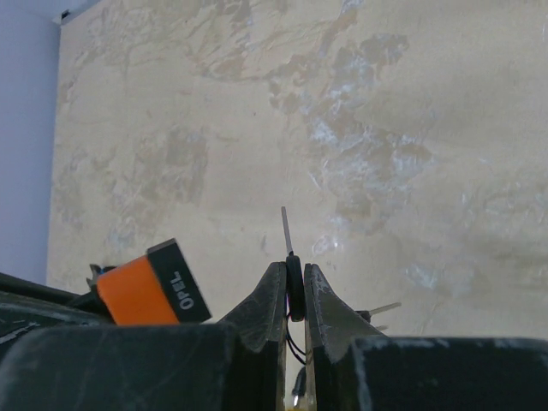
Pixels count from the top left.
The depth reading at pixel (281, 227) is 31.6cm.
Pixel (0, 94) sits 64.5cm from the camera.
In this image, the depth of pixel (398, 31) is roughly 25.7cm.
